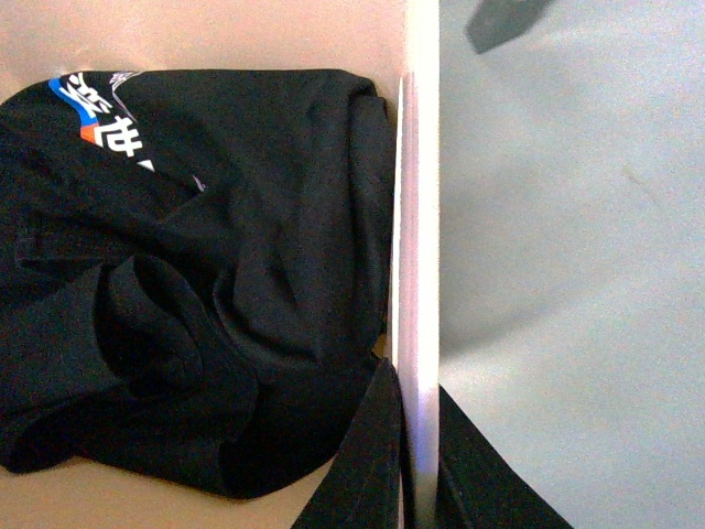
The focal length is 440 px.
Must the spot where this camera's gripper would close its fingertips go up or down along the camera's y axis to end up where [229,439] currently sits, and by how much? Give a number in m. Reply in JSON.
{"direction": "down", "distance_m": 0.068}

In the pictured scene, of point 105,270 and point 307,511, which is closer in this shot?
point 307,511

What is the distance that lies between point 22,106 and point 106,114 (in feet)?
0.199

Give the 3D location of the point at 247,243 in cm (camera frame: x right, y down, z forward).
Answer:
(-5.7, -1.4, 23.6)

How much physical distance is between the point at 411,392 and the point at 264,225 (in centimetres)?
16.7

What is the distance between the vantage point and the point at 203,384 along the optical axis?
0.249 metres

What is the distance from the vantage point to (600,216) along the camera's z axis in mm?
356

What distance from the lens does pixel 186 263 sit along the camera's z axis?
0.843ft

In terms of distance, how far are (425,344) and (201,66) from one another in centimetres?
22.5

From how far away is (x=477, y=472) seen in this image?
0.066m

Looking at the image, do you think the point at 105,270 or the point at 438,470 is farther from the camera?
the point at 105,270

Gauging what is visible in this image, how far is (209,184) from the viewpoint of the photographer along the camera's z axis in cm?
25.4

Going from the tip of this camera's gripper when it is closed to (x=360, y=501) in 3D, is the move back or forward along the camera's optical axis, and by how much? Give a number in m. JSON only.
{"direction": "back", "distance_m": 0.038}

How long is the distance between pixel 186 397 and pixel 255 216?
111 mm

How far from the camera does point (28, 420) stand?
9.44 inches

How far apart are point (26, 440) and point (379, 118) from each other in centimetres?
25.3

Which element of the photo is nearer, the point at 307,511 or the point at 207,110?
the point at 307,511

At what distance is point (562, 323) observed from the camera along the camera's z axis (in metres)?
0.348

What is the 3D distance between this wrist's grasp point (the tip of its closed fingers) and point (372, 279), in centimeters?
10.0

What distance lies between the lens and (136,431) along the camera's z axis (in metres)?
0.250

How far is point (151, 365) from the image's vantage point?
248mm

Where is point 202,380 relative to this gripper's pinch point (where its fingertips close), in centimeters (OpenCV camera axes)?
(-9.4, 4.1, 14.8)

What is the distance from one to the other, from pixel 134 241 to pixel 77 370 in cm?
8.0

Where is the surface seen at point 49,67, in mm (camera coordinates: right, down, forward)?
(-185, -123, 264)

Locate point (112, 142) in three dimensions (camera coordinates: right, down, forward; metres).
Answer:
(-0.148, -0.078, 0.268)
